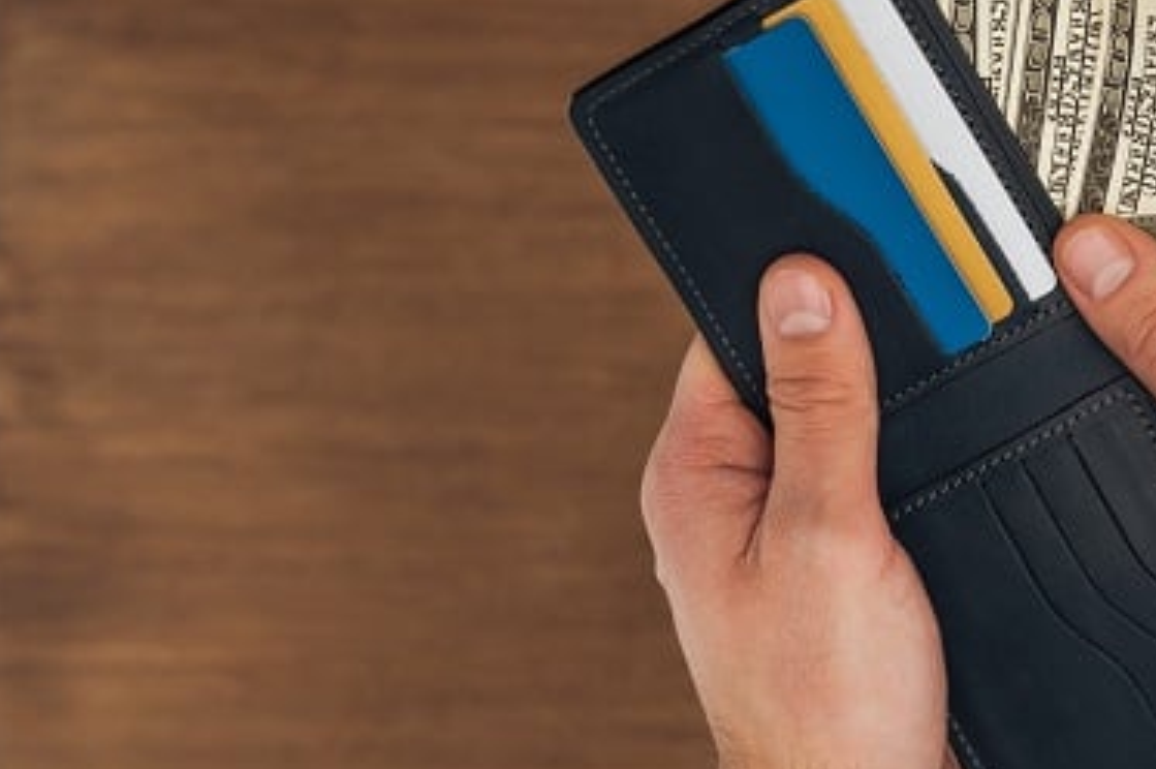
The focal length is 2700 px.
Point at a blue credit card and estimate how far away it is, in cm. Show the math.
Pixel: (853, 172)
Opposite edges: (757, 38), (974, 342)
Size in pixels = sqrt((974 - 757)^2 + (342 - 38)^2) = 374 px
Actual size: about 8.3 cm
Depth = focal length * actual size / size in pixels = 2700 * 8.3 / 374 = 59.9 cm
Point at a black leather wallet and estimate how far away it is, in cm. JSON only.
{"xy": [971, 398], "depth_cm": 61.6}
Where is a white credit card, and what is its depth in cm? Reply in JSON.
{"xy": [940, 125], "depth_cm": 60.0}
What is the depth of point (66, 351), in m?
0.765
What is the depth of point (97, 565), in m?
0.770
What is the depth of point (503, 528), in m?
0.773
